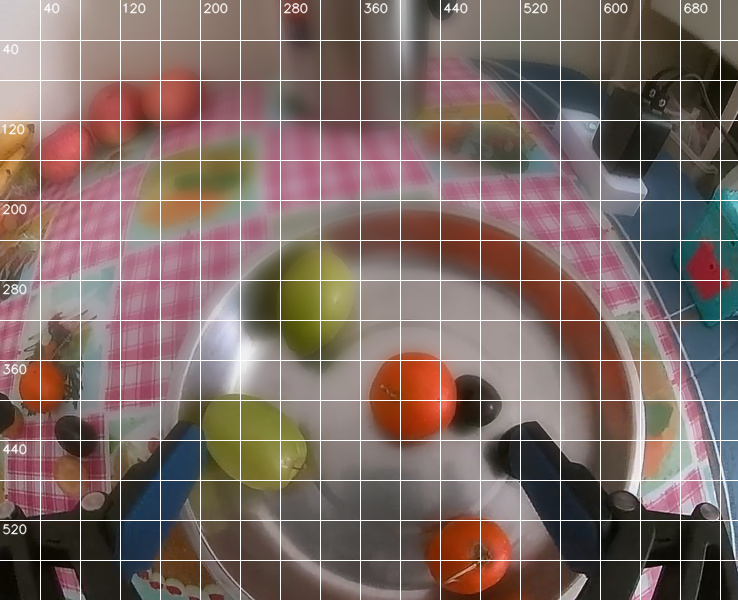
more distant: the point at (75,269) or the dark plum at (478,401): point at (75,269)
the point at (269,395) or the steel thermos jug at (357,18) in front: point at (269,395)
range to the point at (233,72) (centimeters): 35.1
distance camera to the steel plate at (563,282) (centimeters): 17.8
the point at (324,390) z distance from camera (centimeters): 18.3
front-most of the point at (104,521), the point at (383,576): point at (104,521)
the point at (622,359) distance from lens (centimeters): 15.0
